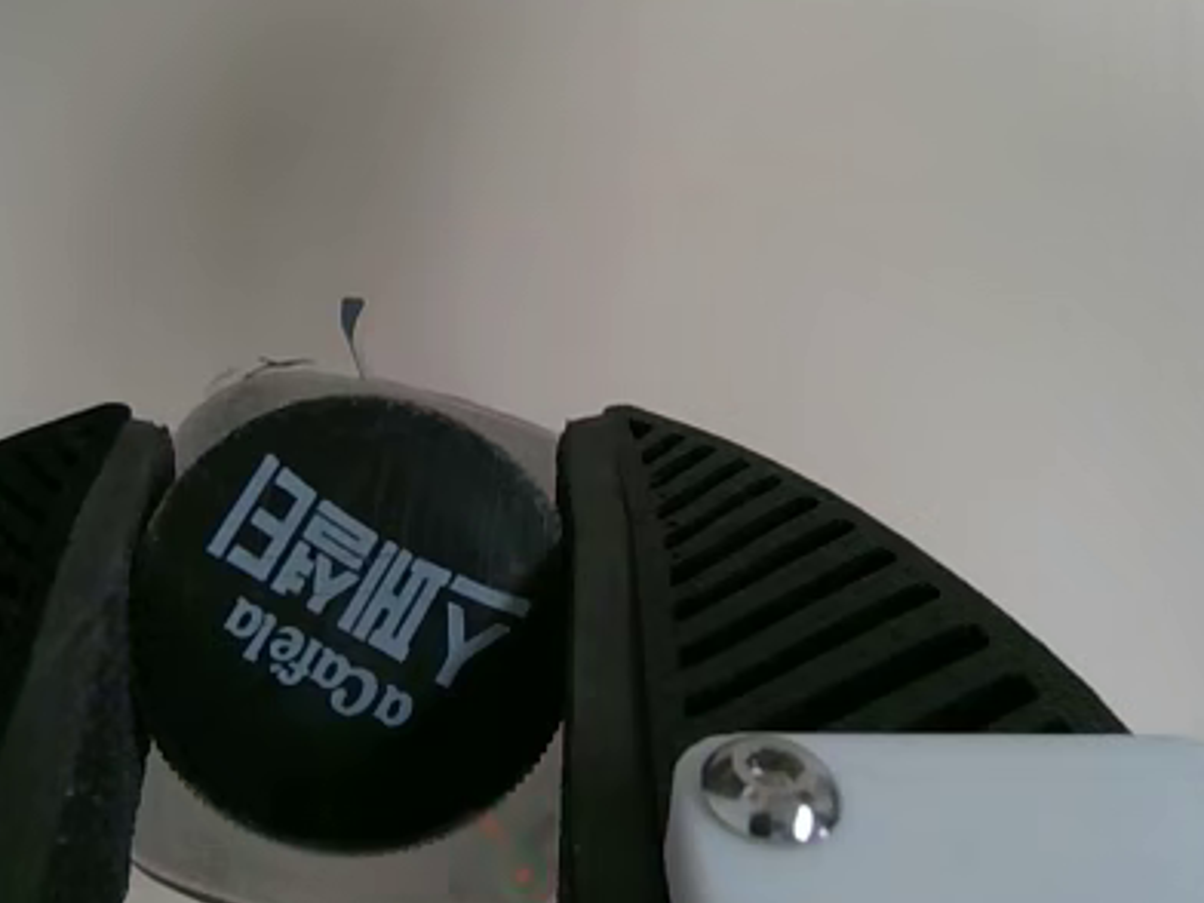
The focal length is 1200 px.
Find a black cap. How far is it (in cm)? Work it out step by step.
Location: (348, 597)
Edge pixels: (348, 397), (348, 849)
Apparent size = 849 - 397 = 452 px
Real size: about 3.9 cm
Depth = focal length * real size / apparent size = 1200 * 3.9 / 452 = 10.4 cm
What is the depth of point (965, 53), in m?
0.327
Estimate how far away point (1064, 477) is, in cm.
28.6
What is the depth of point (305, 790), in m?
0.101
